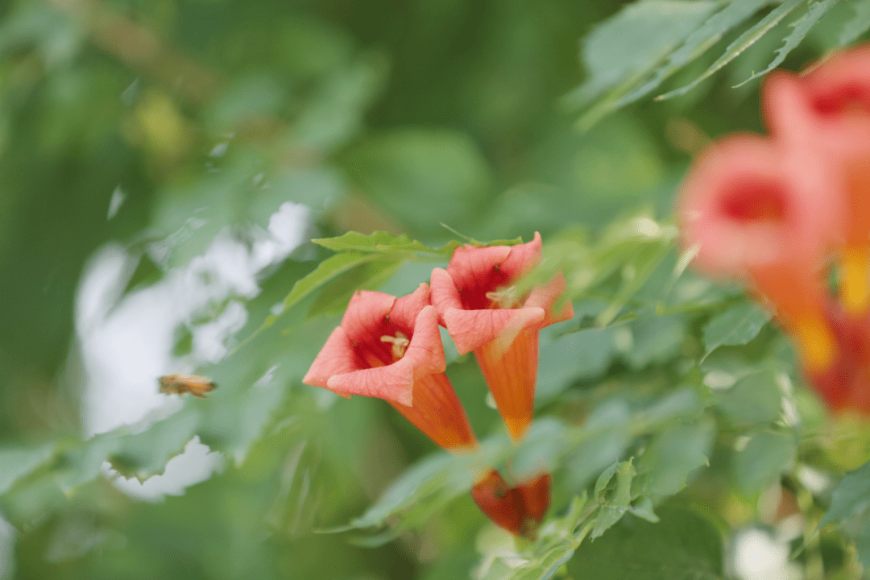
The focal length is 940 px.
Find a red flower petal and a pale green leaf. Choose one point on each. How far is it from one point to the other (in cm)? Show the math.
Red flower petal: pixel (379, 383), depth ≈ 28.1 cm
Pale green leaf: pixel (381, 243), depth ≈ 30.4 cm
Difference in the image plane ≈ 4.3 cm
Depth difference = 30.4 − 28.1 = 2.3 cm
Distance = √(difference in the image plane² + depth difference²) = √(4.3² + 2.3²) = 4.9 cm
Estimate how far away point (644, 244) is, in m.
0.274
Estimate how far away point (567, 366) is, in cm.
38.3
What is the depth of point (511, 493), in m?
0.334
